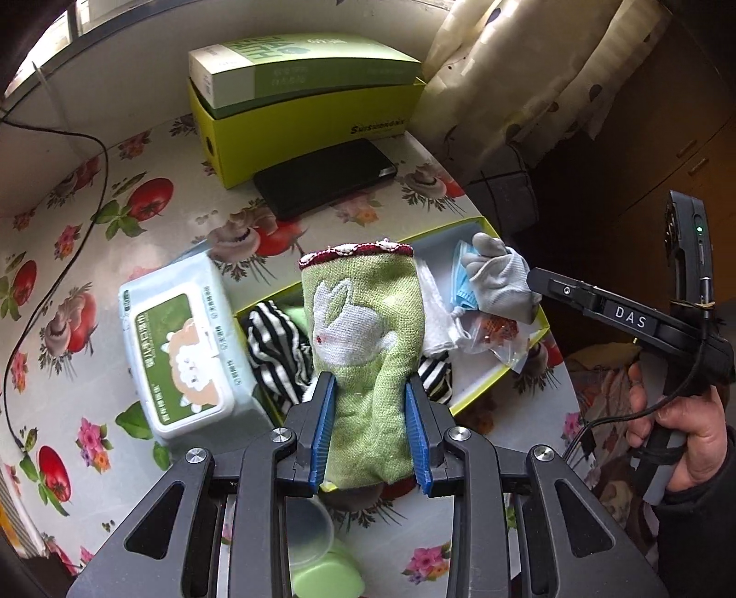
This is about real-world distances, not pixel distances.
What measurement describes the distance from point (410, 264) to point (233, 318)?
0.132 meters

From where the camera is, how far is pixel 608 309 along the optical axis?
0.120 meters

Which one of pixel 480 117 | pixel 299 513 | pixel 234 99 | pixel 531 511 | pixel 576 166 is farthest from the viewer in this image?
pixel 576 166

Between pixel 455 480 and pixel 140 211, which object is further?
pixel 140 211

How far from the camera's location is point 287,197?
27.5 centimetres

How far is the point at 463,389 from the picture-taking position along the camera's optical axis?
0.255 meters

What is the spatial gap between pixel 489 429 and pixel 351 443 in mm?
203

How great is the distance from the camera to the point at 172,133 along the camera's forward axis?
0.919ft

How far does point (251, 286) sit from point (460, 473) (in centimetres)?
23.2

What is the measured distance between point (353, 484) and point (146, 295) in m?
0.186

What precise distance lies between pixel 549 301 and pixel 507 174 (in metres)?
0.560

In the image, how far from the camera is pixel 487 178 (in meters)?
0.581

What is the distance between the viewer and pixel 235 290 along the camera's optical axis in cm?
24.0

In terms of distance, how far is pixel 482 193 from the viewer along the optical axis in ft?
1.900

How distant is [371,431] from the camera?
0.374ft

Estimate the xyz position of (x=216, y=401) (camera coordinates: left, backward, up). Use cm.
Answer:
(9.1, -14.9, -5.6)

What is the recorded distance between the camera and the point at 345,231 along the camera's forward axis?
28.7 centimetres

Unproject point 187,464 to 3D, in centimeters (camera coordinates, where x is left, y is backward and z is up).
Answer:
(5.1, -6.0, -4.4)

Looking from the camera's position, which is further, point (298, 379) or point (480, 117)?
point (480, 117)

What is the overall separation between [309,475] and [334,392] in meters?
0.047

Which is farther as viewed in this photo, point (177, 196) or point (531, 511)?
point (177, 196)

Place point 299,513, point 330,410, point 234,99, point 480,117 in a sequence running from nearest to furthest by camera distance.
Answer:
point 330,410, point 299,513, point 234,99, point 480,117

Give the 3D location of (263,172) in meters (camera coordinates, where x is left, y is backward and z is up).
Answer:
(0.117, -0.280, 0.155)
